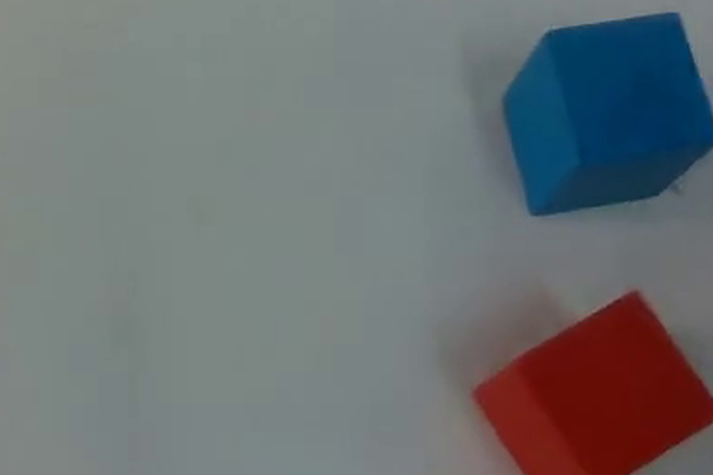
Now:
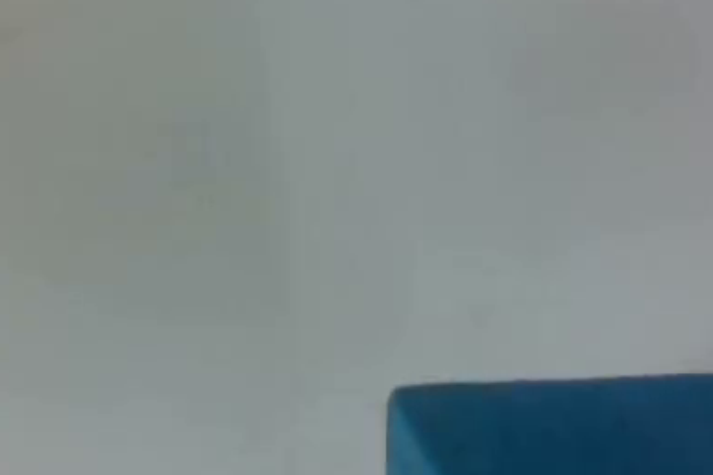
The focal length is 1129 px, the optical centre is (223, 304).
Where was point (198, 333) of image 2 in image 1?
[472, 22]
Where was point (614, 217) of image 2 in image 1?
out of view
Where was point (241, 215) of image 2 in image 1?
out of view
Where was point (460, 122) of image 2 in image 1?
out of view
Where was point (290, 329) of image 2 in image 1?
[531, 29]
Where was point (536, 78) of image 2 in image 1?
out of view
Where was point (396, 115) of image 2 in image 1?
out of view
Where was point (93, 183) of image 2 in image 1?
out of view
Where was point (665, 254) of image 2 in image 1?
out of view
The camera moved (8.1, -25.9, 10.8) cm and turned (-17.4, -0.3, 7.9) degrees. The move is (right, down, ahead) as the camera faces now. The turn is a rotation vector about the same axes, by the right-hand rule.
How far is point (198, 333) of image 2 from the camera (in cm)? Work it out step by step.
In image 1: (472, 22)
Lens distortion: small
Without the rotation = (472, 22) rotated by (17.4, 0.3, -7.9) degrees = (441, -425)
Shift in y = -425 - 333 = -758 px
Pixels from centre = -425 - 304 = -729 px
Depth = (focal length · move down - pixels from centre · move ahead) / shift = (1129 · (-25.9) - (-729) · 10.8) / (-758) = (-29241.1 - (-7873.2)) / (-758) = -21367.9 / (-758) = 28.2 cm
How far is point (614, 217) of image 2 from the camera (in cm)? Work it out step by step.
In image 1: out of view, so can't triangulate
Depth by eye ≈ 28.7 cm
